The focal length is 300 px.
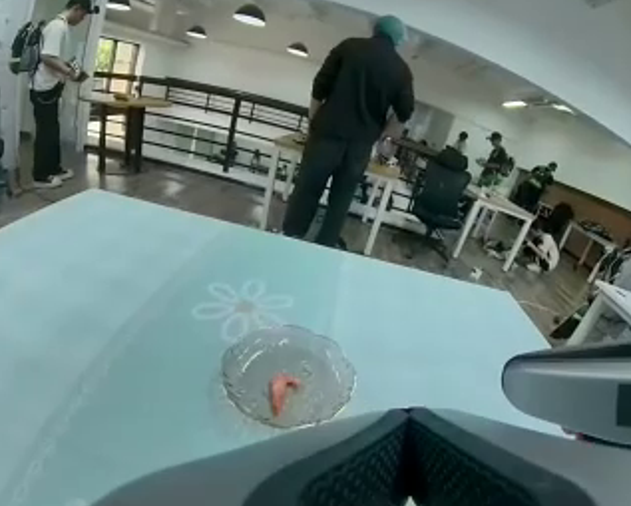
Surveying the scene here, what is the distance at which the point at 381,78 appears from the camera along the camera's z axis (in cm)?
158.2

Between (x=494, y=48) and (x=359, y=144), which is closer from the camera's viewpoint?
(x=359, y=144)

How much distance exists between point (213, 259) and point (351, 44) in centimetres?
159.7

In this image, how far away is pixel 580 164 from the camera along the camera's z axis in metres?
3.94

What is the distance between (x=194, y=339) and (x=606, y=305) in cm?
172.6

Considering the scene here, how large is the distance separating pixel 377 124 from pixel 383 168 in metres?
0.59

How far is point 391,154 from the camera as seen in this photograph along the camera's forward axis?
248.7cm

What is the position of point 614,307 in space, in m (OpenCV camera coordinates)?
(1.356, 0.248, 0.935)

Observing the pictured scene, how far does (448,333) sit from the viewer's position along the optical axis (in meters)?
0.51

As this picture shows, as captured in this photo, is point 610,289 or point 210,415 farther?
point 610,289

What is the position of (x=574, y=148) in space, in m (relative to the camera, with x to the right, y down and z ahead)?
(4.578, -2.054, 4.040)

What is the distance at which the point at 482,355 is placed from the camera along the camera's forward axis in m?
0.47

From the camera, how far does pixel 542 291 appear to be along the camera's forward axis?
2623mm

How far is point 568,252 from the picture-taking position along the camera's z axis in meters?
4.35

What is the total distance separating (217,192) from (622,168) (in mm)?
5822

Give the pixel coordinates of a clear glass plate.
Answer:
(291,379)

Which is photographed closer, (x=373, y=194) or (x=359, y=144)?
(x=359, y=144)

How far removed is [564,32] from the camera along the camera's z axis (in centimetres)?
205.9
